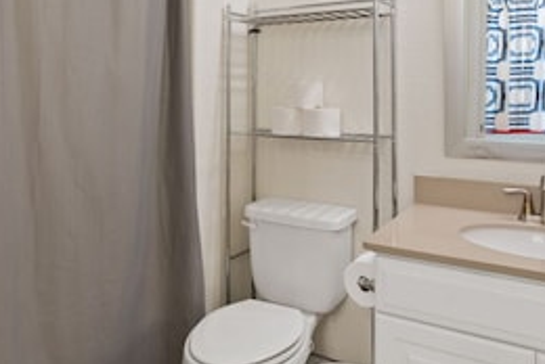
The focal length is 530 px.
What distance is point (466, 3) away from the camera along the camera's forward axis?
1.72 metres

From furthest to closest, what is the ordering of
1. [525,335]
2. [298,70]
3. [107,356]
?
1. [298,70]
2. [107,356]
3. [525,335]

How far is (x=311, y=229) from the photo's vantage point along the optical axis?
6.27 ft

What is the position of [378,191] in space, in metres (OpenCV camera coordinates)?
(0.36, 0.01, 1.96)

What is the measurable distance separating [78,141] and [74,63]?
23cm

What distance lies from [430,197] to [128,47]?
3.71 feet

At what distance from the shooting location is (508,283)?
1.32 m

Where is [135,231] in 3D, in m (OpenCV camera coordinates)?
(-0.48, 0.15, 1.81)

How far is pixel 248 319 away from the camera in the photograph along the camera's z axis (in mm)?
1851

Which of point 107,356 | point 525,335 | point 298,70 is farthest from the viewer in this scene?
point 298,70

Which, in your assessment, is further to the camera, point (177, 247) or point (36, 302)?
point (177, 247)

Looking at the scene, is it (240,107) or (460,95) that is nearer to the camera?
(460,95)

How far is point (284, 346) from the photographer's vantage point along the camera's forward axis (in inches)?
67.2

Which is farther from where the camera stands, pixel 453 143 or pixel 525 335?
pixel 453 143

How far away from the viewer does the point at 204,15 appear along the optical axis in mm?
1886

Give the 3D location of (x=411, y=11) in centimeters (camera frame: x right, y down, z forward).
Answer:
(48, -61, 182)

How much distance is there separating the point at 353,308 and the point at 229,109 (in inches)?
34.4

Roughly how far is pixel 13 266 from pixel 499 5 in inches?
64.7

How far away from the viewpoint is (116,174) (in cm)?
169

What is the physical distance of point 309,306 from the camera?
1.98m

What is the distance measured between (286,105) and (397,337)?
955 millimetres

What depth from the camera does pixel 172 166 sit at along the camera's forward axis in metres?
1.93

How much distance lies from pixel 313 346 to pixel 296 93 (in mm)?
965
